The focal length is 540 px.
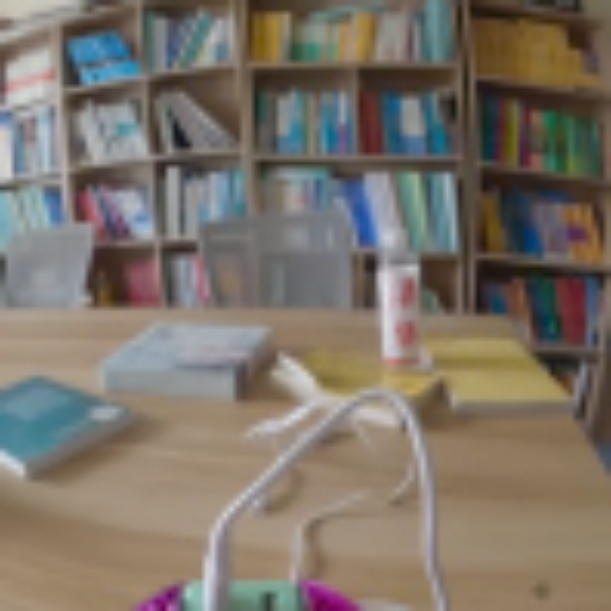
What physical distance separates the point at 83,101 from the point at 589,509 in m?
2.541

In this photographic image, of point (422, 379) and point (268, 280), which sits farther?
point (268, 280)

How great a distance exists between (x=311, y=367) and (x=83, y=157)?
78.98 inches

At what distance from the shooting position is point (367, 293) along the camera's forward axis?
222.7 centimetres

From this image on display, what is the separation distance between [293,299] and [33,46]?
193.9 cm

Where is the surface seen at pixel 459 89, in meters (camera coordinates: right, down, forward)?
(0.632, -0.871, 1.976)

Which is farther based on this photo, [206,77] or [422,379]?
[206,77]

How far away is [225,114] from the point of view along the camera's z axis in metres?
2.255

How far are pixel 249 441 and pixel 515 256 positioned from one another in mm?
1736

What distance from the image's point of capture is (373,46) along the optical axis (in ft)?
6.619

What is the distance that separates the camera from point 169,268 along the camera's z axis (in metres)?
2.382

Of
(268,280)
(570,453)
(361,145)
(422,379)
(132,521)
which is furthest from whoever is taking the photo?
(361,145)

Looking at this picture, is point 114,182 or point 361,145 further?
point 114,182

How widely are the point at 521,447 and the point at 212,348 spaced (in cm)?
48.7

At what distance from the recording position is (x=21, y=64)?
2.302m

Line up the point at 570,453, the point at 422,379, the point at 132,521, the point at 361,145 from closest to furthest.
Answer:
the point at 132,521
the point at 570,453
the point at 422,379
the point at 361,145

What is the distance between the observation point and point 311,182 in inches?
86.38

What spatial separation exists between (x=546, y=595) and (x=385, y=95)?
80.34 inches

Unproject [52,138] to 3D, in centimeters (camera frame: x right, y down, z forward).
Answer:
(-118.1, -84.7, 232.6)

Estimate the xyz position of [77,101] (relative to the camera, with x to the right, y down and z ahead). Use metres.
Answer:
(-1.041, -1.010, 2.289)

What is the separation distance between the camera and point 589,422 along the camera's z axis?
2.091 metres

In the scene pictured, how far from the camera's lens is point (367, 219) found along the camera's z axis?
2170 mm

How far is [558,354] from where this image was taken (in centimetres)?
212.8
